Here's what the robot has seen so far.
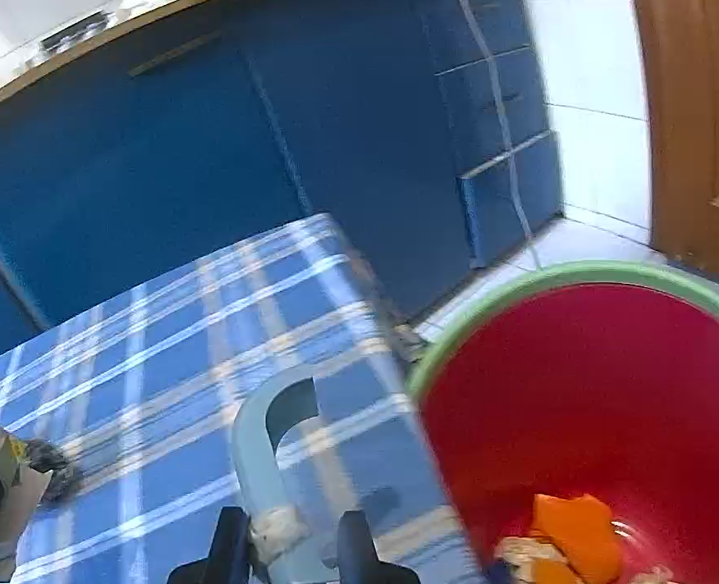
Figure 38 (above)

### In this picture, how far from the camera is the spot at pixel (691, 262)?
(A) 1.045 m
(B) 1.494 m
A

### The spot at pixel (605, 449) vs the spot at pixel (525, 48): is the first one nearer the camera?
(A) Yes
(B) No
A

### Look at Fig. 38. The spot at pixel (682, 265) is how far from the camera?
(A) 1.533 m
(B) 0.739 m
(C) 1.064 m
C

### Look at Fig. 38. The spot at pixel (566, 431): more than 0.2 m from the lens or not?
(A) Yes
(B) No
A

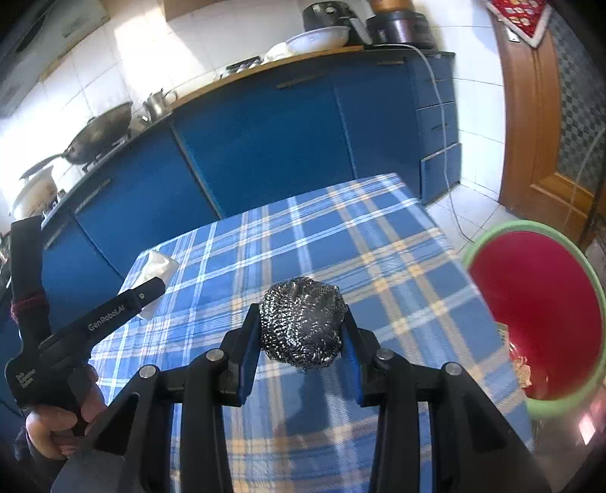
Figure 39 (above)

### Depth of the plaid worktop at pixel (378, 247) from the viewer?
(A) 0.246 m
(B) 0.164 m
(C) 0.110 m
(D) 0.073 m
A

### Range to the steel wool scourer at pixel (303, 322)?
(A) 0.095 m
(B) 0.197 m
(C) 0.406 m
A

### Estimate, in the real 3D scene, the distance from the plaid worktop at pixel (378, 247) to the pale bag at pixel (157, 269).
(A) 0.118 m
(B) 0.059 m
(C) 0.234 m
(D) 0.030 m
C

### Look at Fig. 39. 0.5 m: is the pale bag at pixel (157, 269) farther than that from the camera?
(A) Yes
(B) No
B

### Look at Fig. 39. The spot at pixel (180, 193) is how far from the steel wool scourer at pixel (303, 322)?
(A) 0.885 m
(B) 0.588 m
B

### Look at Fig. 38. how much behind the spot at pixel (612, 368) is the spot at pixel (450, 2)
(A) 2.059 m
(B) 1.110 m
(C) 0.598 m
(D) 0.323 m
C

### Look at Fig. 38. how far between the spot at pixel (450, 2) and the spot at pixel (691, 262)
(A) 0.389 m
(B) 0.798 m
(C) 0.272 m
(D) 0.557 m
B

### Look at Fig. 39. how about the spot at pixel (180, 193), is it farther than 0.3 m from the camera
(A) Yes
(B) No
A

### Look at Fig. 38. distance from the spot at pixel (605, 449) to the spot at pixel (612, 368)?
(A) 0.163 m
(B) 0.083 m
B

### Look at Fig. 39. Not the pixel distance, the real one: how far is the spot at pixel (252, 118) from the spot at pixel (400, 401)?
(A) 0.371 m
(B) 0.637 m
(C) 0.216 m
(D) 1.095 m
B

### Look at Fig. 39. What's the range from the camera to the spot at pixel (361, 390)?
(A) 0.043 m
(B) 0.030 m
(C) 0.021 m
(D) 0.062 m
D

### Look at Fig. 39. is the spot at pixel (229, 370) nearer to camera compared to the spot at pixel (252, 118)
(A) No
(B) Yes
B

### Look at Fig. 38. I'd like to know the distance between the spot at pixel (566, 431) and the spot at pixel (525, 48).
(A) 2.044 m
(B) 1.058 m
B

